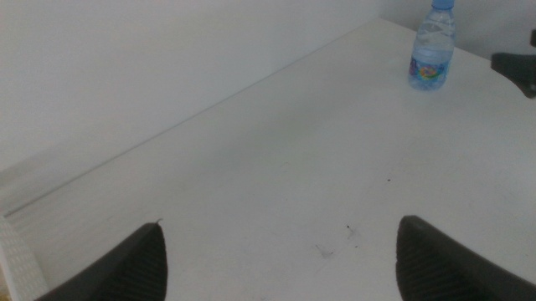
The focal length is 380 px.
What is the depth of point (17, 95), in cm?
50.2
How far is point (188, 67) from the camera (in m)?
0.64
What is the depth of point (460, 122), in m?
0.61
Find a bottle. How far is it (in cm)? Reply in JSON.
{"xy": [436, 33], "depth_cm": 60.1}
